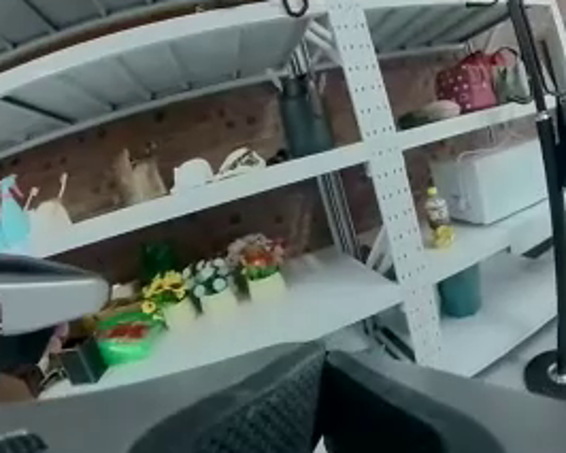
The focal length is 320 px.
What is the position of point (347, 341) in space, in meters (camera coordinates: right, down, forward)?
(0.284, 0.527, 1.416)

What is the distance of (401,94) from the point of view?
1472mm

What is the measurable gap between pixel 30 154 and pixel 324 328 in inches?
56.17

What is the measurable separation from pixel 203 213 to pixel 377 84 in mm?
929

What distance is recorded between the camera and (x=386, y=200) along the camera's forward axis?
0.835m

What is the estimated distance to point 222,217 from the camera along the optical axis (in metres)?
1.430

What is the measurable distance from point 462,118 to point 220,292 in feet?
3.108

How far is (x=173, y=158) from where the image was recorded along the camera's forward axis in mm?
1362

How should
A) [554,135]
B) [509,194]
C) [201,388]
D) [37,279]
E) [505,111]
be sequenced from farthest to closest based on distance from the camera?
[509,194], [505,111], [554,135], [37,279], [201,388]

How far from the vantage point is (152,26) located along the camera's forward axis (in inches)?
26.23

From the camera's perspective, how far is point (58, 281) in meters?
0.188

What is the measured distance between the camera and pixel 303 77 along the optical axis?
2.584ft

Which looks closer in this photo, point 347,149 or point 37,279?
point 37,279

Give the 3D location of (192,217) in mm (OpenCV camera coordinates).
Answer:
(-396, -34, 1409)

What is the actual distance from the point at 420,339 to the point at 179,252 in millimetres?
1034

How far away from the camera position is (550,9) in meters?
0.847

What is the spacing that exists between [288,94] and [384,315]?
117.9cm

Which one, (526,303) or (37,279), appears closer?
(37,279)

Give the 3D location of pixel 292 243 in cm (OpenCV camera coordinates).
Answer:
(4.3, 8.0, 150.4)

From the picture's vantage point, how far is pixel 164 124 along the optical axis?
1.329 metres

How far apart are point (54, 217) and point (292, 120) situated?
27.59 inches

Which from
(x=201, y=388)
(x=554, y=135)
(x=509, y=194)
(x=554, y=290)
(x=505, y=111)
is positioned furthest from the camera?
(x=554, y=290)
